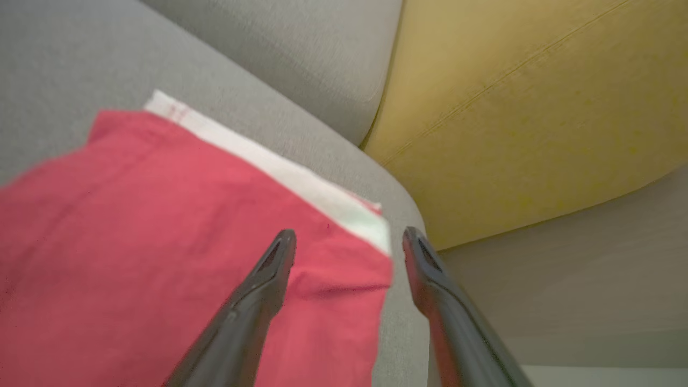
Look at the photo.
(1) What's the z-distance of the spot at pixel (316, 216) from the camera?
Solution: That's 0.251m.
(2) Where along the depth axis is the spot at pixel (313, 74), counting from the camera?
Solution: About 0.384m from the camera.
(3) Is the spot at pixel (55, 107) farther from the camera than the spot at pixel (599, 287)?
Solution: No
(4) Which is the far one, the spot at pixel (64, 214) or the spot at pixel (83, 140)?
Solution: The spot at pixel (83, 140) lies farther out.
